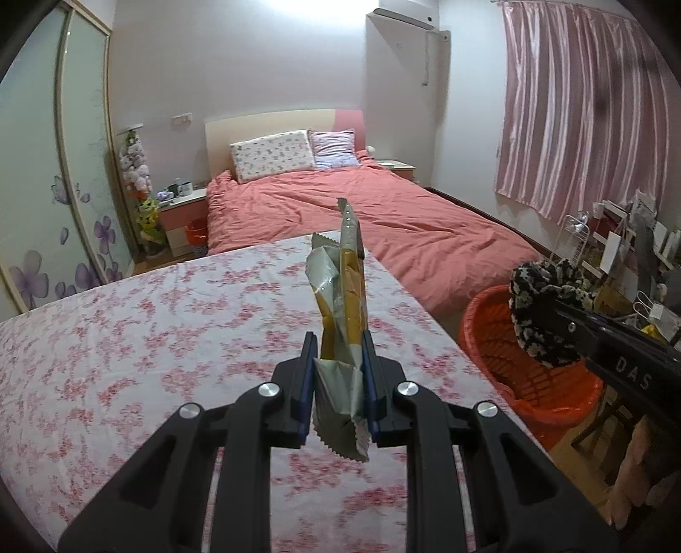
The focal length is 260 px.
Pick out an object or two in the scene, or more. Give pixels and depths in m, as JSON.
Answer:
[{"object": "crumpled yellow-and-silver foil wrapper", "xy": [342, 293], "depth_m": 0.123}]

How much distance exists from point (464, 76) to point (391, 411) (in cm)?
330.9

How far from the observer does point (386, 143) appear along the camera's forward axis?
8.320 feet

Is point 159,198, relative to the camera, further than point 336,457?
Yes

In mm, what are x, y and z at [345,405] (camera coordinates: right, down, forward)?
(2, 46, 88)

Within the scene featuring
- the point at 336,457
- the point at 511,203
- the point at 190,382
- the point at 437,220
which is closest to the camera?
the point at 336,457

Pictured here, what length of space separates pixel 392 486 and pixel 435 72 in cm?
350.6

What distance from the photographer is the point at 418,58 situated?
2075mm

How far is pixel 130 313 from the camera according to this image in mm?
330

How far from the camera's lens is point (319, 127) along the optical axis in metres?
2.07

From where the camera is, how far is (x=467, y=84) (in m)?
2.05

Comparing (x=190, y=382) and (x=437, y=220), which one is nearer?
(x=190, y=382)

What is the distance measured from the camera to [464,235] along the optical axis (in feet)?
3.67

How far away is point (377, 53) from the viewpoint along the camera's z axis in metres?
1.92

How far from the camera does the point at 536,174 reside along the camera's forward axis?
177.3cm

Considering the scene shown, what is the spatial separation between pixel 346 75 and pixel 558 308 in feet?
8.78

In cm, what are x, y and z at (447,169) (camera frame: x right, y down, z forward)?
(129.5, -131.7, 278.7)

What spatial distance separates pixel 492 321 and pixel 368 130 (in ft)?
8.26
